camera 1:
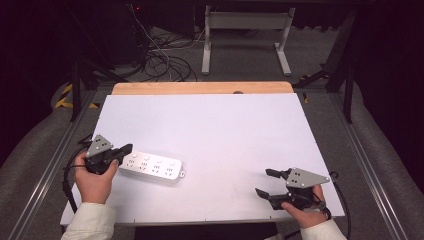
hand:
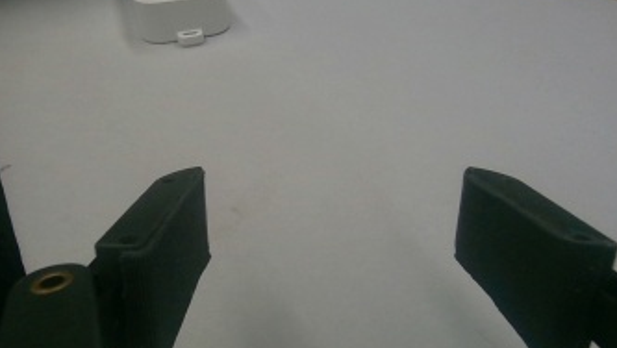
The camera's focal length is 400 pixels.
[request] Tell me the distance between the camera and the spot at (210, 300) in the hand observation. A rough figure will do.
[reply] 0.15 m
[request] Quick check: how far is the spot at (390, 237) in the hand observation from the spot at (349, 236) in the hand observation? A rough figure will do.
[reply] 0.02 m
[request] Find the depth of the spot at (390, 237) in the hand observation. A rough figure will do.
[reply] 0.18 m
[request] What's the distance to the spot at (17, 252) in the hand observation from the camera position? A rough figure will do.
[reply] 0.17 m
